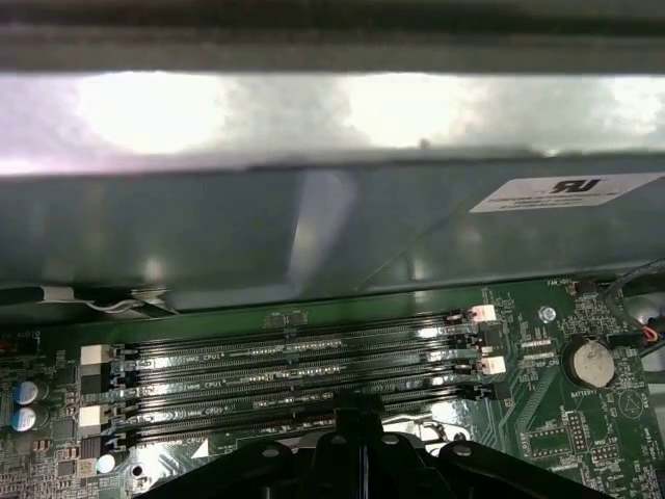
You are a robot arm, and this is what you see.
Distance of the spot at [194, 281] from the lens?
approximately 13.2 cm

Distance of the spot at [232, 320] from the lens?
approximately 16.9 cm

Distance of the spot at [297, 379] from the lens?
approximately 16.6 cm

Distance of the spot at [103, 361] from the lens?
approximately 14.4 cm

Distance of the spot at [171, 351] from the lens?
approximately 16.2 cm

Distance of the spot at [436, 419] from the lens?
approximately 17.1 cm

